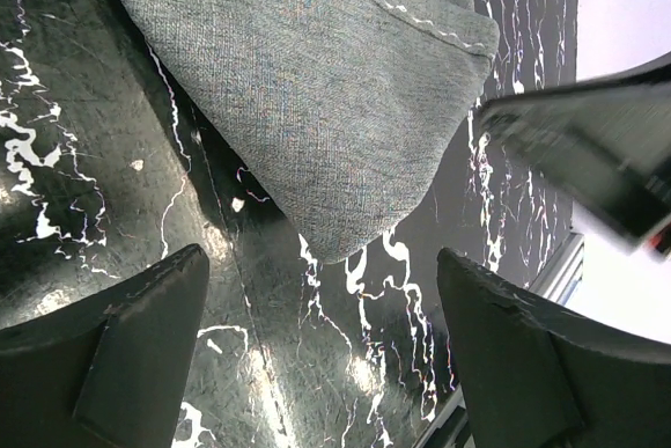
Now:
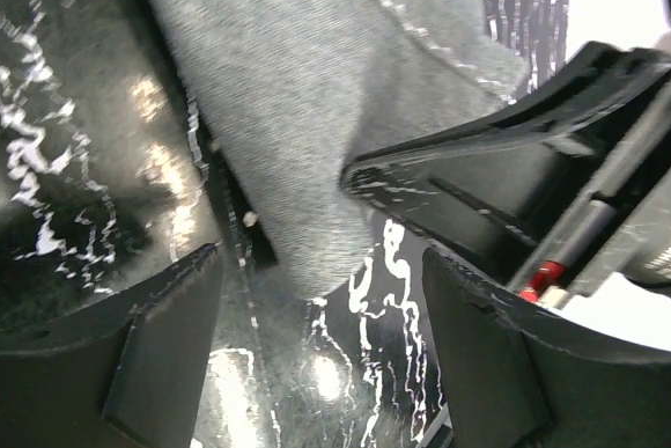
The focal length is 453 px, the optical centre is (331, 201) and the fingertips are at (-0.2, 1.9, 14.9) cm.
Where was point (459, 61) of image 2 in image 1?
[443, 31]
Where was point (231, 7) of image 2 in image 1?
[199, 0]
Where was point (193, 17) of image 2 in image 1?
[164, 12]
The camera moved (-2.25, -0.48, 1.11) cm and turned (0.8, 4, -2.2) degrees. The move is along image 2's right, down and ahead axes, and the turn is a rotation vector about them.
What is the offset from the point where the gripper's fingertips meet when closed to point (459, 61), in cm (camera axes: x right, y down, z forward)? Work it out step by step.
Same point in image 1: (443, 31)
Lens distortion: small
Corrected for the turn = (443, 31) rotated by (-0.8, -4, 2.2) degrees = (416, 44)
Parallax in x = 416 − 459 = -43 px
Pixels from centre = 416 − 331 = 85 px
Depth = (focal length × move right − pixels from centre × move ahead) / parallax = (453 × (-2.25) − 85 × 1.11) / (-43) = (-1019.25 − 94.35) / (-43) = -1113.6 / (-43) = 25.9 cm
Right of the camera = (x − centre x) × depth / focal length = (459 − 331) × 25.9 / 453 = 7.3 cm
Down from the camera = (y − centre y) × depth / focal length = (61 − 201) × 25.9 / 453 = -8.0 cm
From the fingertips = (right, down, depth) − fingertips = (7.3, -8.0, 25.9) − (-0.2, 1.9, 14.9) = (7.5, -9.9, 11.0) cm
Would closing now pinch that exact spot? no
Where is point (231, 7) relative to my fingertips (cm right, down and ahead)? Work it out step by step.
Same point in image 1: (199, 0)
Lens distortion: small
Corrected for the turn = (199, 0) rotated by (-0.8, -4, 2.2) degrees = (173, -3)
Parallax in x = 173 − 231 = -58 px
Pixels from centre = 173 − 331 = -158 px
Depth = (focal length × move right − pixels from centre × move ahead) / parallax = (453 × (-2.25) − (-158) × 1.11) / (-58) = (-1019.25 − (-175.38)) / (-58) = -843.87 / (-58) = 14.5 cm
Right of the camera = (x − centre x) × depth / focal length = (231 − 331) × 14.5 / 453 = -3.2 cm
Down from the camera = (y − centre y) × depth / focal length = (7 − 201) × 14.5 / 453 = -6.2 cm
From the fingertips = (right, down, depth) − fingertips = (-3.2, -6.2, 14.5) − (-0.2, 1.9, 14.9) = (-3.0, -8.1, -0.4) cm
Would closing now pinch that exact spot? no
